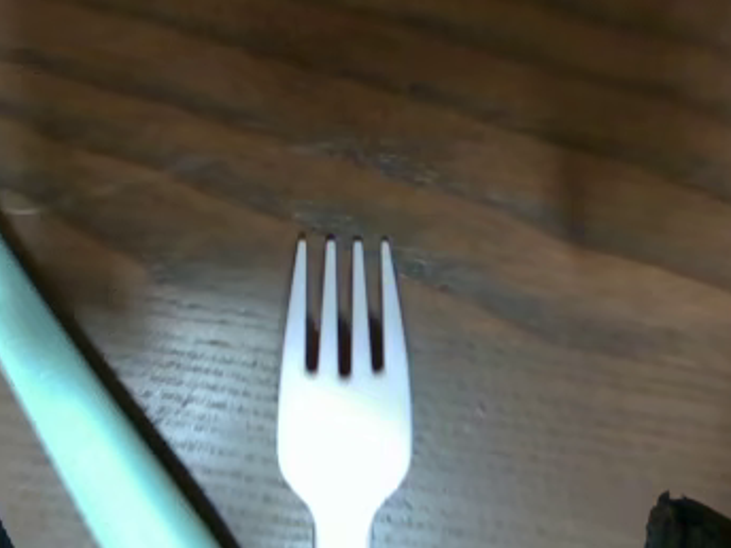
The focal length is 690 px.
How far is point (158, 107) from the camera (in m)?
0.123
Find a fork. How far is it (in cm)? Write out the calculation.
Pixel: (343, 406)
Opposite edges: (279, 456), (409, 456)
Apparent size = 409 - 279 = 130 px
Physical size ~ 2.5 cm
Distance = focal length * physical size / apparent size = 690 * 2.5 / 130 = 13.3 cm
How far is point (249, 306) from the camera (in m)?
0.134
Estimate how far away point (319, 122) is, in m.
0.124
